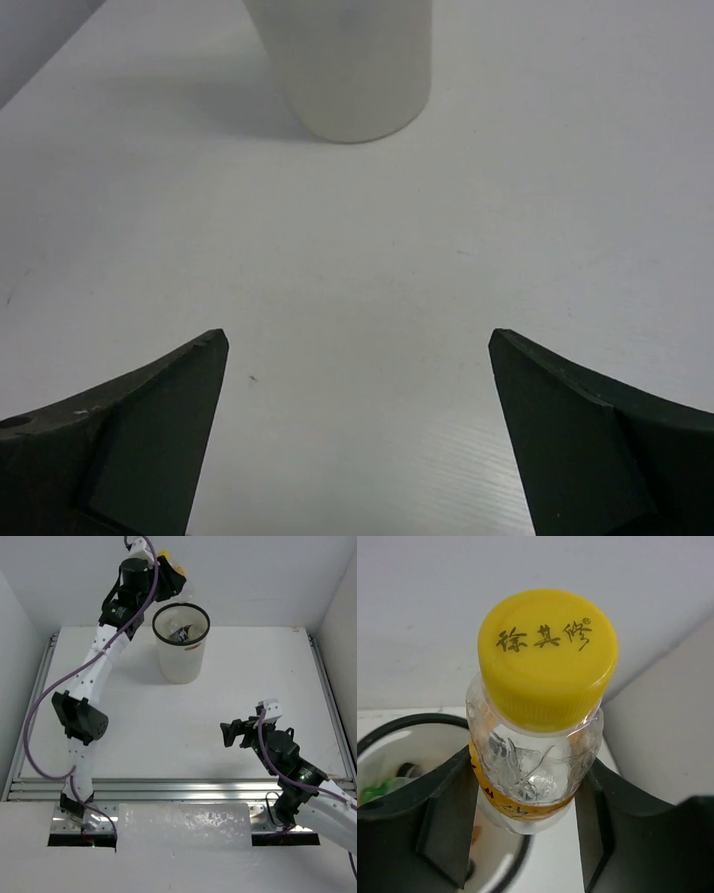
The bin near (346, 67) lies ahead of the gripper tips, along the gripper axis, by 31.3 cm.
